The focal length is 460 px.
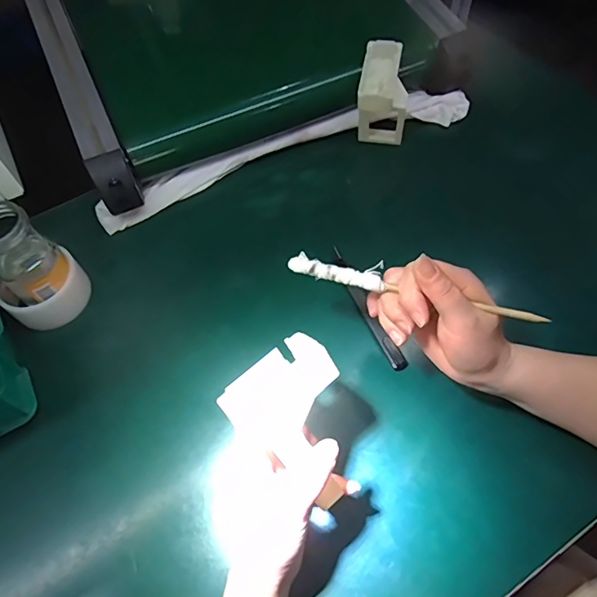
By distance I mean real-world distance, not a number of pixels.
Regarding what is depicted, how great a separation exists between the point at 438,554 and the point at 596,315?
1.912ft

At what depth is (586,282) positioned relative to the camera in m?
0.745

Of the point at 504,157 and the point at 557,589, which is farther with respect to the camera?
the point at 504,157

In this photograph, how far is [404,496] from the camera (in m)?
0.387

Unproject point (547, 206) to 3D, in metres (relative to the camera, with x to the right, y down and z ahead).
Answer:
(0.384, -0.142, 0.715)

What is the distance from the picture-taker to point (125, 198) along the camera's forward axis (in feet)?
1.659

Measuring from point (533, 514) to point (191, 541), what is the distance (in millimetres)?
279

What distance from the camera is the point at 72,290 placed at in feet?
1.585

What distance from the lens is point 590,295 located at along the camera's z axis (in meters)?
0.753

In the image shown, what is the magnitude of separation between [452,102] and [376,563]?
54.1cm

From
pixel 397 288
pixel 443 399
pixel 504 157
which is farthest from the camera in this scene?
pixel 504 157

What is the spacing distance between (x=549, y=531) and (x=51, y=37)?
732mm

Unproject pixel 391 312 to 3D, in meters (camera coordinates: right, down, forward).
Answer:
(0.072, 0.011, 0.356)

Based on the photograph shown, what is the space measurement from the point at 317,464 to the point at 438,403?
16.5 cm

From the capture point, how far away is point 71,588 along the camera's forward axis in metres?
0.368

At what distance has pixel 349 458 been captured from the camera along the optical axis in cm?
40.8

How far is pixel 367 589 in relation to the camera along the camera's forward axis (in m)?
0.354

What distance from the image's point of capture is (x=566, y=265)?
75.6 cm

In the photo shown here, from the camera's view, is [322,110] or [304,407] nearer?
[304,407]

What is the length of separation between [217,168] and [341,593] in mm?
472

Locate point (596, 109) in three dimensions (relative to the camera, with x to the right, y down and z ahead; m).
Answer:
(0.396, -0.252, 0.617)

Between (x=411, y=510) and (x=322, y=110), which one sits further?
(x=322, y=110)

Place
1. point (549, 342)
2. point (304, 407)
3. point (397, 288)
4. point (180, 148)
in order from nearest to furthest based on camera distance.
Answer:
point (304, 407), point (397, 288), point (180, 148), point (549, 342)
